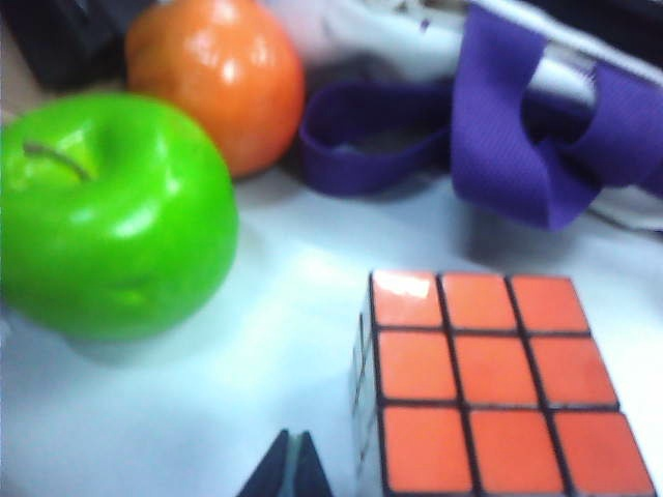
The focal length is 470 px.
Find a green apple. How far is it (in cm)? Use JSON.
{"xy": [109, 212], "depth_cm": 13.7}
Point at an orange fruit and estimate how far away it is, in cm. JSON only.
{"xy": [219, 84], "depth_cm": 18.7}
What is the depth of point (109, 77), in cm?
23.6
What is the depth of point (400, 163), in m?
0.219
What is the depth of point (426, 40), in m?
0.193
